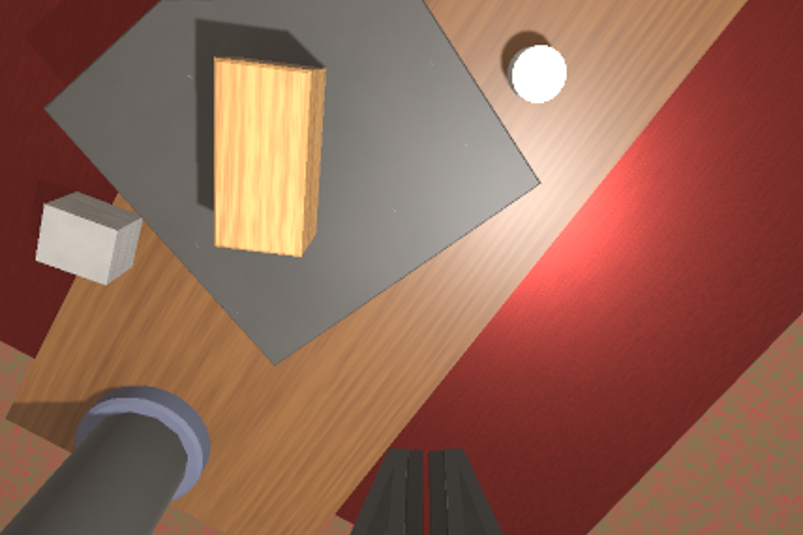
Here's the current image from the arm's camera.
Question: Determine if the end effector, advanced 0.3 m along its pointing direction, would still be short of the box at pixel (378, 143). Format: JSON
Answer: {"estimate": false}

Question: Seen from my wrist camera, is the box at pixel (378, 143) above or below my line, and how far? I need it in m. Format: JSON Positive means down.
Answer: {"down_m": -0.024}

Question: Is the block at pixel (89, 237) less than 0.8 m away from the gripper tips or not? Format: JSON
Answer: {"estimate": true}

